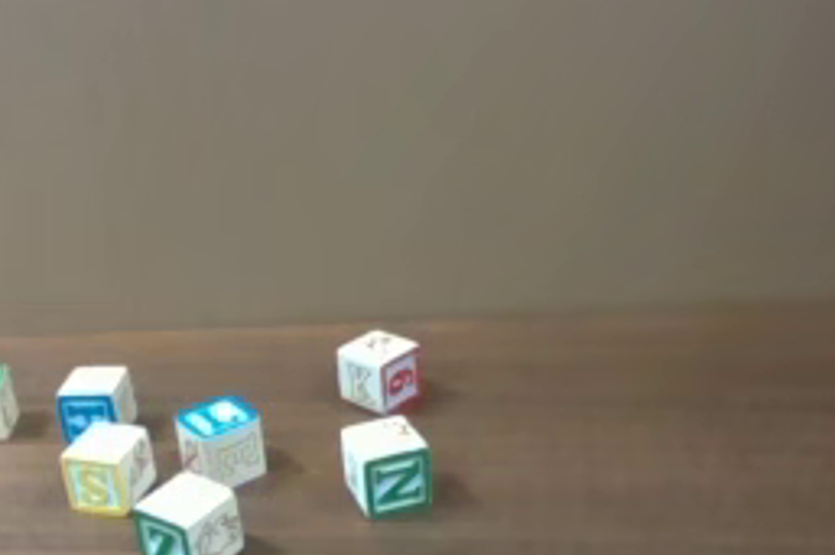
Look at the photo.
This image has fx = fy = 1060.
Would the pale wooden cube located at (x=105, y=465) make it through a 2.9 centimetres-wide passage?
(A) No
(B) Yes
A
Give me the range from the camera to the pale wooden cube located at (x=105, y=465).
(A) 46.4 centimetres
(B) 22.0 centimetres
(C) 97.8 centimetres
A
